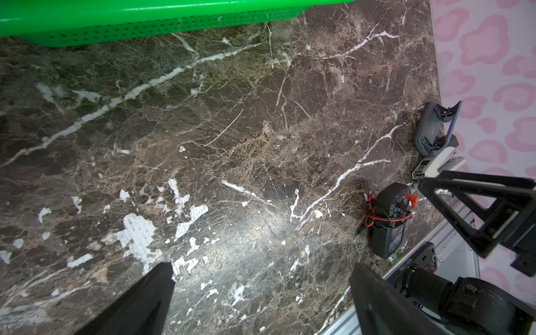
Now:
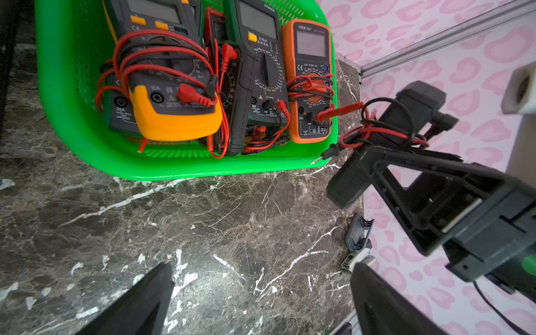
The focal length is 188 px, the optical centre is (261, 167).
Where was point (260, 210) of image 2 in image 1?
[276, 115]
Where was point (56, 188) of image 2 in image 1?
out of view
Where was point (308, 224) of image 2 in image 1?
[354, 126]
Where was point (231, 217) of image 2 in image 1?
[234, 129]
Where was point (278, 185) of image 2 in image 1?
[296, 76]
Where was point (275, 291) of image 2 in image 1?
[319, 215]
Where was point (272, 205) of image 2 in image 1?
[293, 106]
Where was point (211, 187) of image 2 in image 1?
[192, 91]
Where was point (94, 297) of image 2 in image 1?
[81, 243]
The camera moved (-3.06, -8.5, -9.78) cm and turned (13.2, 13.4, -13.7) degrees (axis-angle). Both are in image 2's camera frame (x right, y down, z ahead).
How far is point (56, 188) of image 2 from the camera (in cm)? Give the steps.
In image 1: out of view, so can't triangulate
Depth by eye ≈ 20.1 cm
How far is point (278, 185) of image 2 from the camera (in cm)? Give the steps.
In image 1: (296, 76)
Lens distortion: small, but non-square pixels can throw off triangulation
Depth by eye ≈ 39.2 cm
